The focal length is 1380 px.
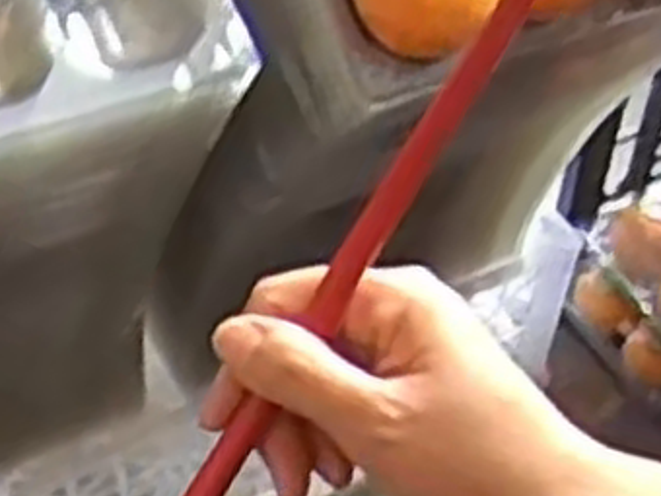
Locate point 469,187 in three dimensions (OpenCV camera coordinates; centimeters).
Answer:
(8.6, -3.7, 85.3)

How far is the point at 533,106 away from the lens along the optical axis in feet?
2.517

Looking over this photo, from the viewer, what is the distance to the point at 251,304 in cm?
42.5

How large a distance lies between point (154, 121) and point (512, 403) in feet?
0.639

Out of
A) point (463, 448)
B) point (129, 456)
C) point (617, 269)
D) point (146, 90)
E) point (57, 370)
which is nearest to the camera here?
point (463, 448)

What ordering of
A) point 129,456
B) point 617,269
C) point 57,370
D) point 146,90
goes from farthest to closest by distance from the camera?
point 617,269, point 129,456, point 57,370, point 146,90

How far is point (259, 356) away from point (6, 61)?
187 millimetres

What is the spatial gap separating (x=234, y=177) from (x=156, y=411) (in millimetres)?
240

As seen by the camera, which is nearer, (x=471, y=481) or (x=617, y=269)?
(x=471, y=481)

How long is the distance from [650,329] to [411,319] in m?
0.700

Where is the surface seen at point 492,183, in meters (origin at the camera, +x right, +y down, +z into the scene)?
(0.101, -0.040, 0.858)

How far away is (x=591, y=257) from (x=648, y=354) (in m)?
0.097

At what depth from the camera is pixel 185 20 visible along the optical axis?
54.6 centimetres

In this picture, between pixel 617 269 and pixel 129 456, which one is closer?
pixel 129 456

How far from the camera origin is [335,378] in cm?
39.9

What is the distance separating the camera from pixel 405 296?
0.414 meters

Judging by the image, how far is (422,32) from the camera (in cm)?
53.5

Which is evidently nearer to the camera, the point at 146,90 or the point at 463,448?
the point at 463,448

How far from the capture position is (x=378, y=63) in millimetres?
542

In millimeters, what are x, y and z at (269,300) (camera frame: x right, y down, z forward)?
(-19, 16, 421)

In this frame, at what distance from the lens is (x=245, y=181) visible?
70.2 cm

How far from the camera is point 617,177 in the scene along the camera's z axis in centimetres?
113.0

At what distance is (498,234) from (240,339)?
1.783 ft
